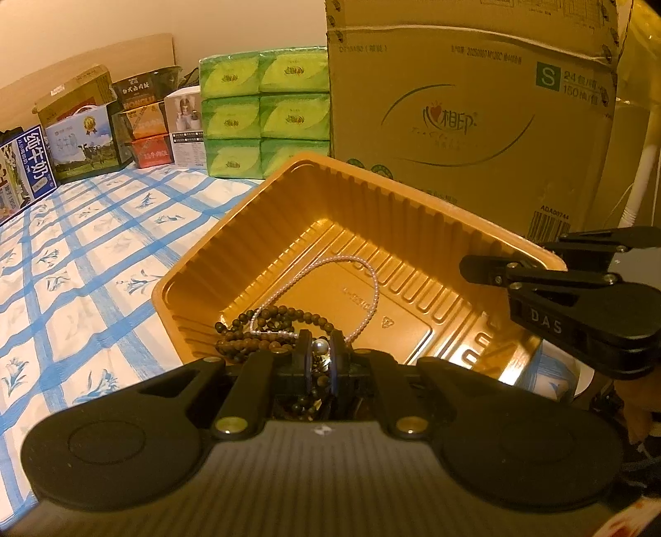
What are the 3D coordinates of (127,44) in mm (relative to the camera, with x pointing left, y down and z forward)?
(1119, -1239, 1154)

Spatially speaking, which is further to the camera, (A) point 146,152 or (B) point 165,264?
(A) point 146,152

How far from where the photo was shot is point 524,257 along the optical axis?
0.523 ft

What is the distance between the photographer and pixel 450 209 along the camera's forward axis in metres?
0.20

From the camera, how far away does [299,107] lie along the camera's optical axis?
18.87 inches

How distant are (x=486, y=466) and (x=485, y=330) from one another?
0.616 ft

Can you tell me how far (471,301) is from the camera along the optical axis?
0.22 m

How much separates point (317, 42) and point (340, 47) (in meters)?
0.81

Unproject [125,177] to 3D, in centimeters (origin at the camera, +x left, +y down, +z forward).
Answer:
(51.3, -21.9, 65.9)

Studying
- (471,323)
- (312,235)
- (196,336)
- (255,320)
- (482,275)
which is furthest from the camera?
(312,235)

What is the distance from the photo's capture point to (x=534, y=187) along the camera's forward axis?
0.31 m

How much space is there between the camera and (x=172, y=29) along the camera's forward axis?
1322 millimetres

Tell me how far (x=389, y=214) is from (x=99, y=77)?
161.8cm

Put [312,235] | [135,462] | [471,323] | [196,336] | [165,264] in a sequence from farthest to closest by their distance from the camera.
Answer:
[165,264]
[312,235]
[196,336]
[471,323]
[135,462]

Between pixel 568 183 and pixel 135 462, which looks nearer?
pixel 135 462

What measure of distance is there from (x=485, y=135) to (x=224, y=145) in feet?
1.52

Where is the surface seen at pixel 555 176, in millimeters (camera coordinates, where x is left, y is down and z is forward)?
(-278, -102, 282)

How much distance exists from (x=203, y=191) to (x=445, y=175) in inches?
16.67

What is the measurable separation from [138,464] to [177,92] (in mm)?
733

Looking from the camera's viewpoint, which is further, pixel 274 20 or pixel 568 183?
pixel 274 20

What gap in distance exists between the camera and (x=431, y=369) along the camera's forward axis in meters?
0.09

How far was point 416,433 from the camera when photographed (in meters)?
0.06

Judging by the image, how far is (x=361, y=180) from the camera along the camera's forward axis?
25.1 cm
